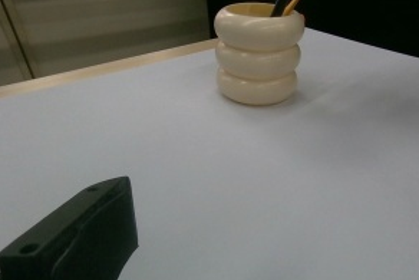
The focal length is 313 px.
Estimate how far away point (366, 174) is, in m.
0.28
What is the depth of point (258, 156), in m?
0.30
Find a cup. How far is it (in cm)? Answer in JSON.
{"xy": [260, 55], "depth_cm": 33.9}
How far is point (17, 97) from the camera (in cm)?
36.8
